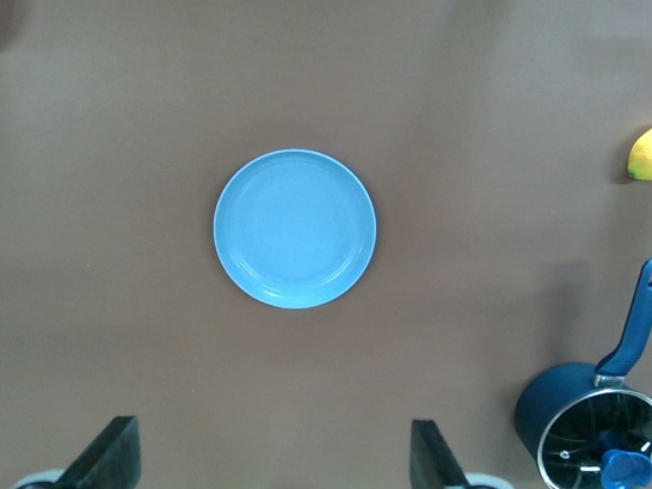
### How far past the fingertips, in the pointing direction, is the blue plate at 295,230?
about 17.0 in

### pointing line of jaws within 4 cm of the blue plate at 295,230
no

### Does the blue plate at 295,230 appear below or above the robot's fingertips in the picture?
above

